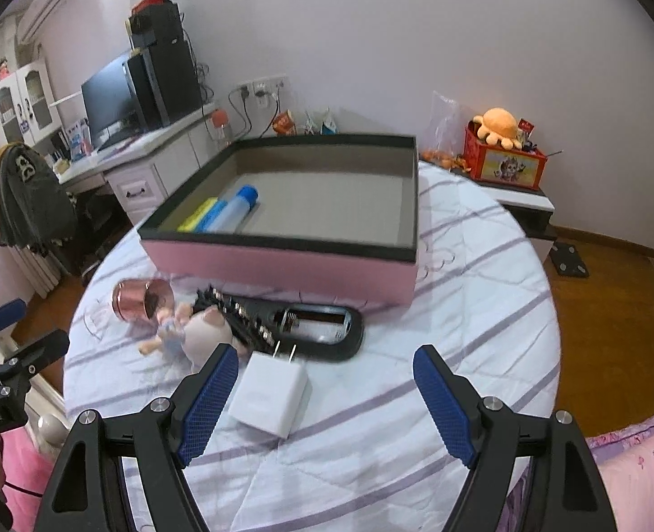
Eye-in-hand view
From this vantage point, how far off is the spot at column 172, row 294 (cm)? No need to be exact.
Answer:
24 cm
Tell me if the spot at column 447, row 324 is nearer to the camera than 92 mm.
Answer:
no
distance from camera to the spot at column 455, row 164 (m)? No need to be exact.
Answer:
1.03 m
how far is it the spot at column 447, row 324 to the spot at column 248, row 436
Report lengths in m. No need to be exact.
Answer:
0.17 m
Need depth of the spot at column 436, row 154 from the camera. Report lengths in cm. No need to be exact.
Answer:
104 cm
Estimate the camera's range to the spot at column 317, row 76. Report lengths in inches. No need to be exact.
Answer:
39 in
